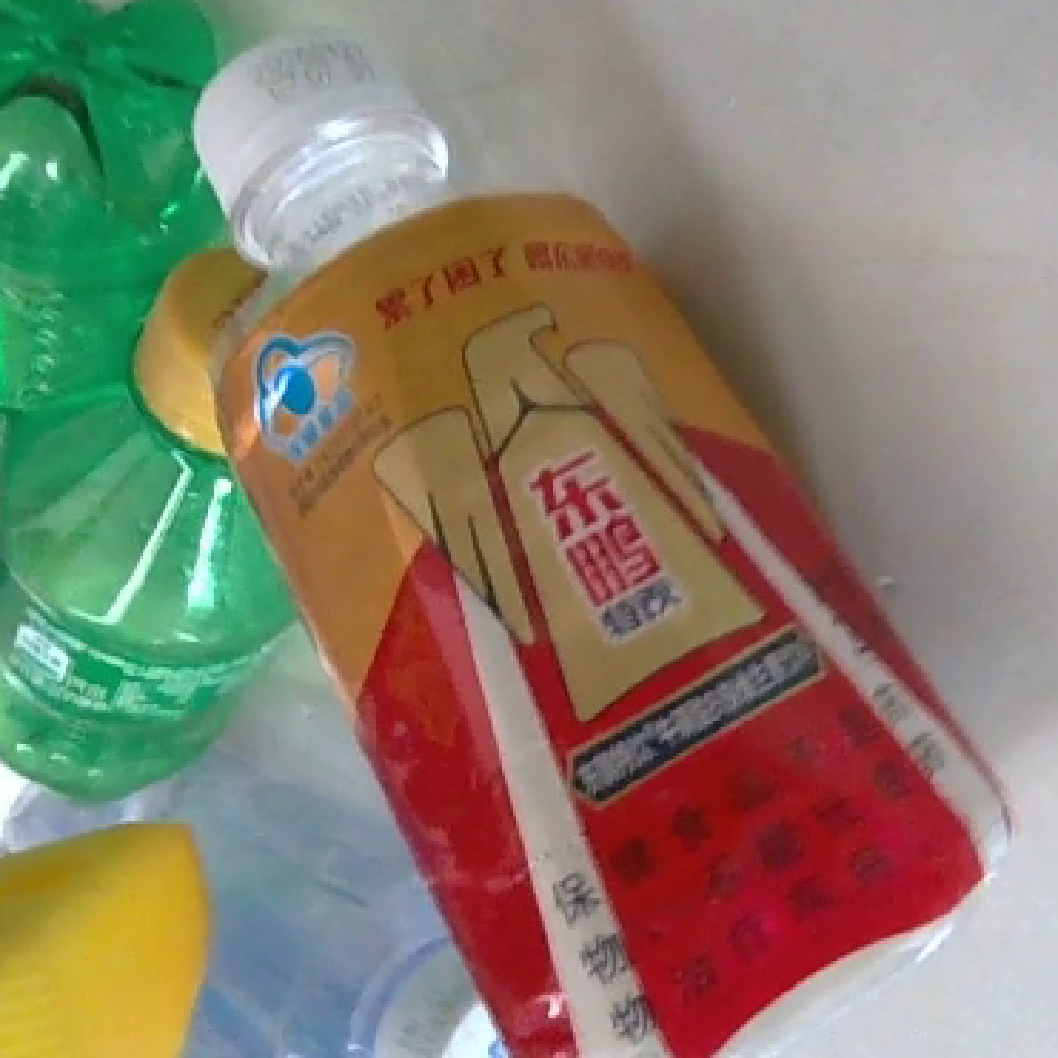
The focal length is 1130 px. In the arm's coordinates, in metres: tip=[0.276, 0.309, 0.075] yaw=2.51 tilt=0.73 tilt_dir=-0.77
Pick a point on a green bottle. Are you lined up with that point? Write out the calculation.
Green bottle: pixel (129, 594)
Spot straight below the gripper: (720, 833)
Gap right in the image ≈ -0.126 m
Gap up in the image ≈ -0.020 m, after correcting for the viewing angle (in raw pixels, the point is above the landing spot)
Image right, in the arm's axes = (cos(yaw), sin(yaw)) = (cos(2.51), sin(2.51)) = (-0.807, 0.590)
Image up, in the arm's axes = (-sin(yaw), cos(yaw)) = (-0.590, -0.807)
Move = gap right * image right + gap up * image up = -0.126 * (-0.807, 0.590) + (-0.020) * (-0.590, -0.807) = (0.113, -0.058) m
Goal = tip + move = (0.276, 0.309) + (0.113, -0.058) = (0.389, 0.251) m
Length of the move = sqrt(0.113^2 + (-0.058)^2) = 0.127 m
Lined up (within 0.02 m)? 0.127 >= 0.02, so no
